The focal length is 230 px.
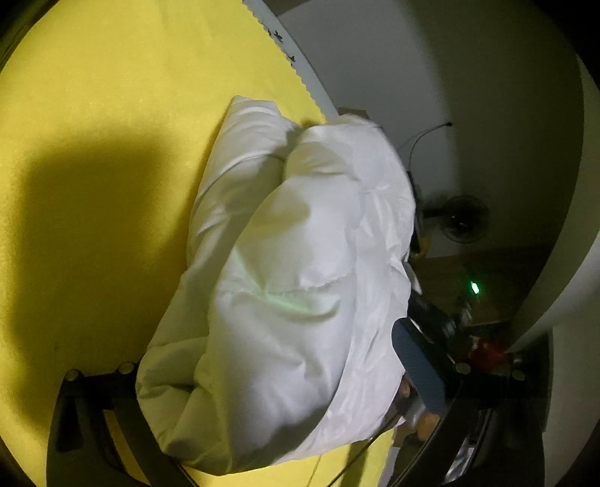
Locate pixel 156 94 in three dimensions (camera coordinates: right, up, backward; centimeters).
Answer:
(-8.0, 9.0, -9.0)

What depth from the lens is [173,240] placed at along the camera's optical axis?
110 millimetres

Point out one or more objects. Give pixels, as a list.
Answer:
- jacket (284, 262)
- yellow cloth (97, 112)

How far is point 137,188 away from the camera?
9.2 cm

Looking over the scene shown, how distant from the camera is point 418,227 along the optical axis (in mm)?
1516

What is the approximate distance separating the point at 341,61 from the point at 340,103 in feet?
1.024

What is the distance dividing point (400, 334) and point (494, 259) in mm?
2716

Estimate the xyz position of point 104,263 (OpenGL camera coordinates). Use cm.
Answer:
(-8.6, -0.5, -7.7)

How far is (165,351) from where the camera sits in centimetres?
7.2

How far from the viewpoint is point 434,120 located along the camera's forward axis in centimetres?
116.0

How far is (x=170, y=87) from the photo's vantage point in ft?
0.315

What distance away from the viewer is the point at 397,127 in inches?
51.47

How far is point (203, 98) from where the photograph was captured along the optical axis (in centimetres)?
11.8

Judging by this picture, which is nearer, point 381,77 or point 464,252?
point 381,77

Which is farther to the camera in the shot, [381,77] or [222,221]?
[381,77]

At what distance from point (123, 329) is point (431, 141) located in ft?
5.852

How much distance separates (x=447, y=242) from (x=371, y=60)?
1.845m

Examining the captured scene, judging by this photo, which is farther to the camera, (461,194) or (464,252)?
(464,252)
